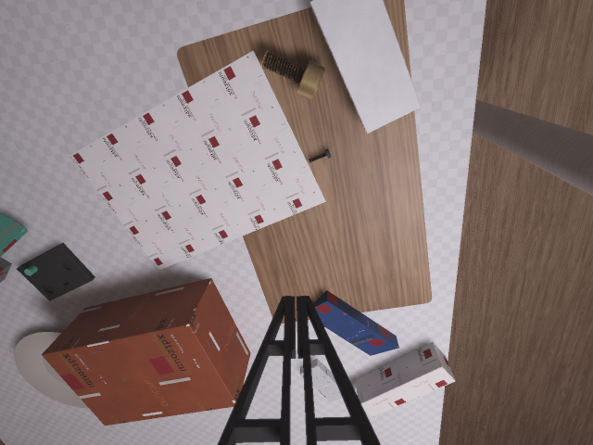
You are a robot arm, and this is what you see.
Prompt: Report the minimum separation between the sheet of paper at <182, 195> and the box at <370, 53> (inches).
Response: 3 in

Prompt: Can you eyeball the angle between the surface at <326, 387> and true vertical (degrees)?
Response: 90 deg

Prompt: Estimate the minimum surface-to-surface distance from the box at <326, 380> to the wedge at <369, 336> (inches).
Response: 3 in

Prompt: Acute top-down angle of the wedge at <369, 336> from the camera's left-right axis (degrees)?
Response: 37 deg

